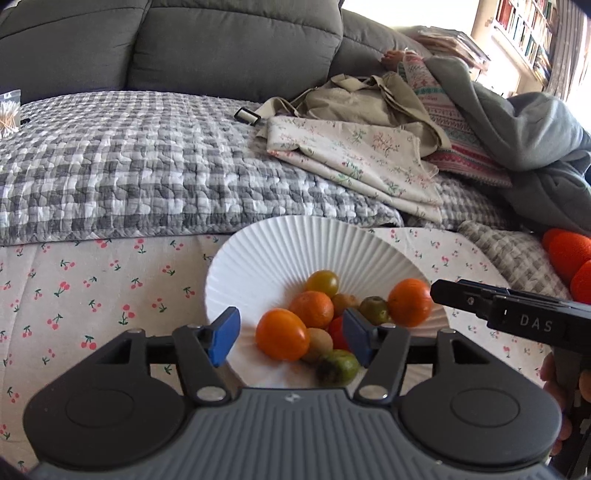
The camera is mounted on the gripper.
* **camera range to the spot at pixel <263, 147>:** 36.9 cm
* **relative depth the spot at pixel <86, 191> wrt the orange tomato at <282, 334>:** 5.3 cm
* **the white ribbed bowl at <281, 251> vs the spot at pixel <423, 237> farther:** The spot at pixel <423, 237>
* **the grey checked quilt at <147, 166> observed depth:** 26.6 cm
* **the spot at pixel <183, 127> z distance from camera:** 36.2 cm
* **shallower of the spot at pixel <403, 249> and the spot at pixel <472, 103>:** The spot at pixel <403, 249>
